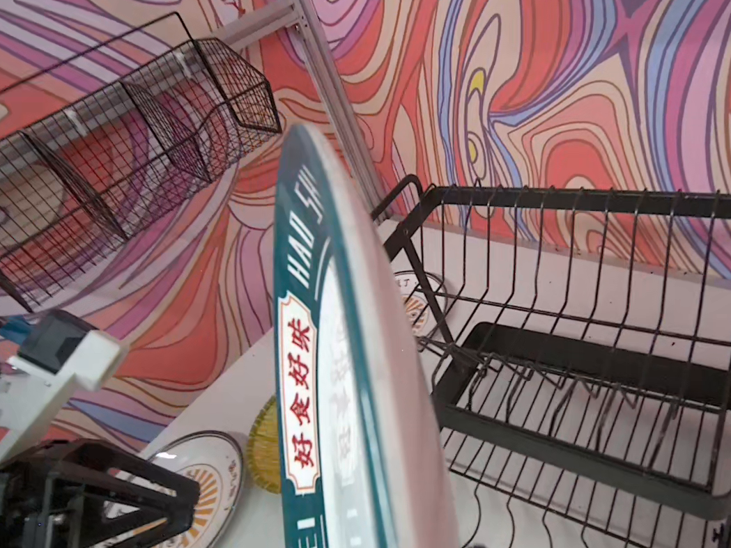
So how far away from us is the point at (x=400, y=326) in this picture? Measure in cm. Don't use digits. eight centimetres
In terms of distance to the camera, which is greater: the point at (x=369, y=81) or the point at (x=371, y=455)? the point at (x=369, y=81)
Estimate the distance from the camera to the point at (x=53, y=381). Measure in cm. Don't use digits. thirty-one centimetres
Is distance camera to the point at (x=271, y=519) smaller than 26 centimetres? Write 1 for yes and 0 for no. 0
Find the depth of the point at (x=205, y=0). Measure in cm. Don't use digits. seventy-five centimetres
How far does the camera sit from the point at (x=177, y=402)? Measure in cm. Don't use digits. eighty-two centimetres
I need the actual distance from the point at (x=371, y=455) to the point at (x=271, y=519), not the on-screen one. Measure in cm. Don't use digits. fifty-four centimetres
